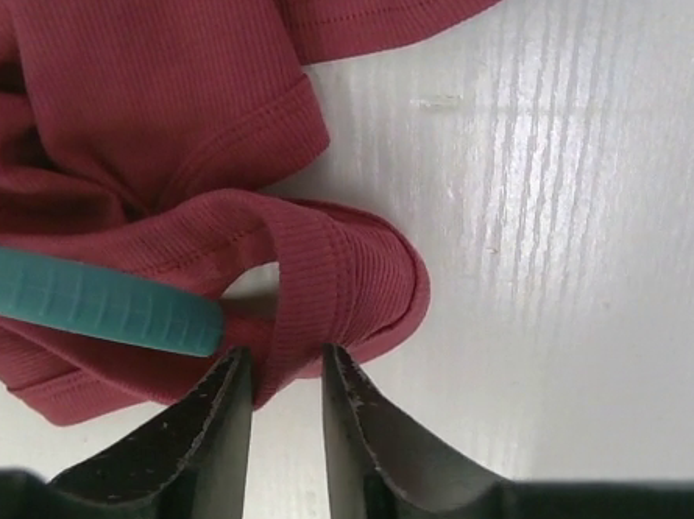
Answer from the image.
Please estimate how far the spot at (x=322, y=217) lies from the spot at (x=538, y=368).
A. 14.4 centimetres
B. 9.7 centimetres
C. 4.4 centimetres
D. 6.5 centimetres
Answer: B.
Please estimate how far the spot at (x=136, y=30) lies from the spot at (x=496, y=214).
A. 6.0 centimetres
B. 20.3 centimetres
C. 11.0 centimetres
D. 3.2 centimetres
Answer: C.
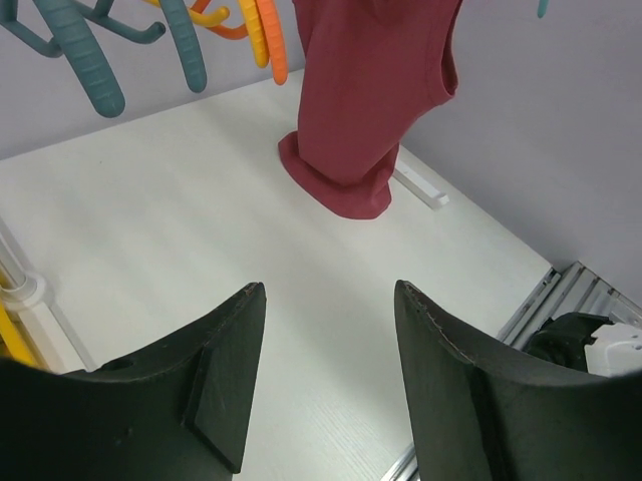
Please estimate how far the spot at (x=95, y=123) lies from the spot at (x=401, y=219).
A. 11.8 centimetres
B. 56.7 centimetres
C. 5.4 centimetres
D. 25.9 centimetres
Answer: B.
Please estimate how far the spot at (x=189, y=338) lies from the spot at (x=245, y=383).
A. 3.3 centimetres
B. 2.3 centimetres
Answer: A.
